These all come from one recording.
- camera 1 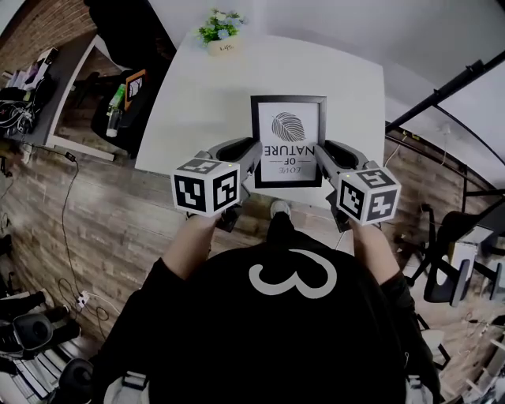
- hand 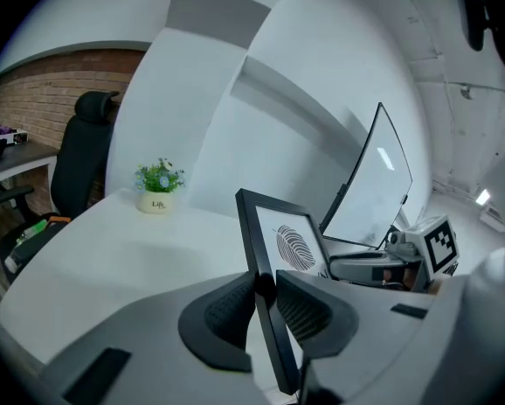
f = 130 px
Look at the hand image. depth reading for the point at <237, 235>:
516 millimeters.
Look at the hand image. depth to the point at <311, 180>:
893 millimeters.
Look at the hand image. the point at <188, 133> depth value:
467 millimeters.
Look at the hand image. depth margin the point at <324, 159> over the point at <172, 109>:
442 millimeters.
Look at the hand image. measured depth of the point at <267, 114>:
677 millimeters.
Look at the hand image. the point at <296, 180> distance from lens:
870 millimeters.
